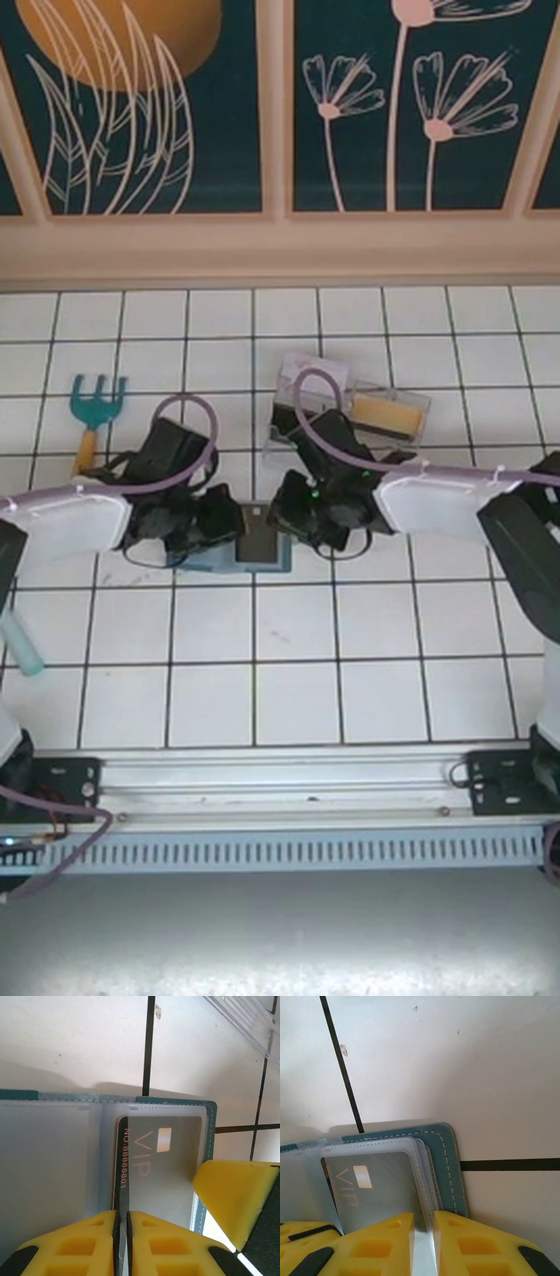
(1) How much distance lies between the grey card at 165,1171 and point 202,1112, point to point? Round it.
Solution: About 4 cm.
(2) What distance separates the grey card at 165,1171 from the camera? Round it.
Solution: About 11 cm.
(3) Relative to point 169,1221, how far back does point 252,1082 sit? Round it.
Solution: About 4 cm.
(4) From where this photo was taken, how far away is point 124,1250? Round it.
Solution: About 10 cm.
